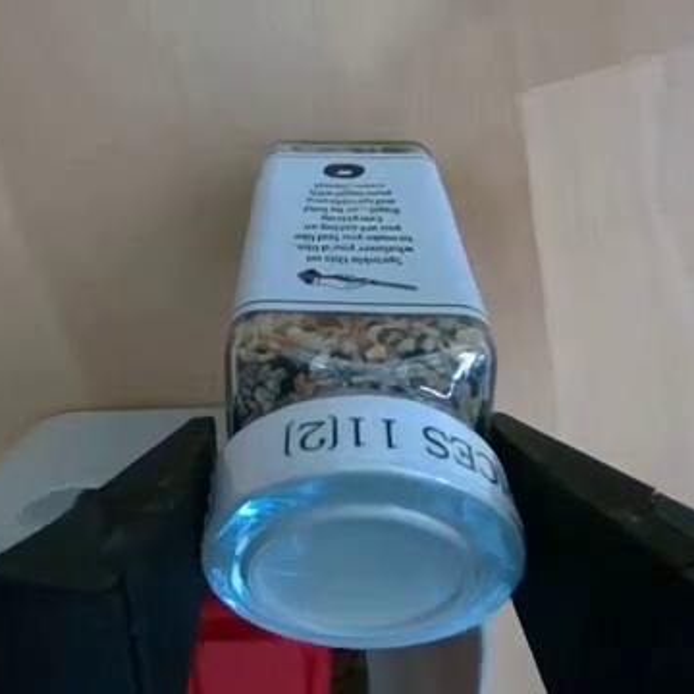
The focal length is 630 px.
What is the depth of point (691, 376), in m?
0.191
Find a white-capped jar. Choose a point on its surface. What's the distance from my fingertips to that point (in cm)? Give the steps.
Where the fingertips would meet: pixel (340, 449), depth ~ 10.9 cm
White-capped jar: pixel (365, 556), depth ~ 8.3 cm
Forward = object depth - fingertip depth = 8.3 - 10.9 = -2.6 cm
Right of the fingertips ~ 0.1 cm
Down from the fingertips ~ 1.0 cm
Straight-line distance = sqrt(forward**2 + right**2 + down**2) = sqrt((-2.6)**2 + 0.1**2 + 1.0**2) = 2.8 cm
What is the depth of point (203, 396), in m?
0.200
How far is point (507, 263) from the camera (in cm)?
18.2
